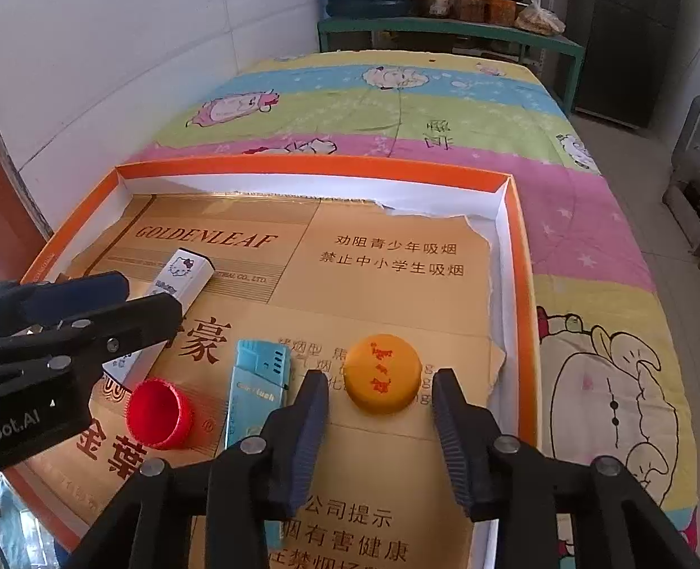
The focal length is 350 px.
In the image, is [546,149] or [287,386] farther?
[546,149]

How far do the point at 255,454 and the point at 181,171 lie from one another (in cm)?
21.8

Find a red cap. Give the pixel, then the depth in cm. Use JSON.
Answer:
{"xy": [158, 414], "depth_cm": 12.7}

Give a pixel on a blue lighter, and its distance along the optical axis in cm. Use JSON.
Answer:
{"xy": [259, 381], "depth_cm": 12.5}

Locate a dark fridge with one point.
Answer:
(634, 8)

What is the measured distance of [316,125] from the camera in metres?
0.30

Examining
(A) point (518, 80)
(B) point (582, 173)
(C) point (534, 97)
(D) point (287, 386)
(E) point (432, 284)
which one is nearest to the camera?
(D) point (287, 386)

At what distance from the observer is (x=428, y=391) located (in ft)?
0.42

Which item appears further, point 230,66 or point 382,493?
point 230,66

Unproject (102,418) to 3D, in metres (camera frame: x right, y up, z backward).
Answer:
(-0.125, -0.065, -0.130)

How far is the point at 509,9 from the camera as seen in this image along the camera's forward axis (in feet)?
2.37

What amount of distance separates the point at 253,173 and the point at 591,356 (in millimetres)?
221

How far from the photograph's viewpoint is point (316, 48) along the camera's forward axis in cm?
86.9

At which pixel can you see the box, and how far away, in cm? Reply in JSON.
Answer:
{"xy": [186, 270], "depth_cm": 16.2}

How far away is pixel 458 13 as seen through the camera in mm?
775

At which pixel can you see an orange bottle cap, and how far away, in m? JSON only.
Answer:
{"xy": [381, 363], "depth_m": 0.125}

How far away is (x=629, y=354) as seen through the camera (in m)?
0.13

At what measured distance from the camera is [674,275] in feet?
2.50

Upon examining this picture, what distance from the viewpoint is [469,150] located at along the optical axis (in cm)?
25.2

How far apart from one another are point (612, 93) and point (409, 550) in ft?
7.47

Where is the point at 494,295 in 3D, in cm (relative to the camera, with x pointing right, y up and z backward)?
(6.8, -0.5, -15.3)

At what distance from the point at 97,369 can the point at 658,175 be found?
197.4 cm
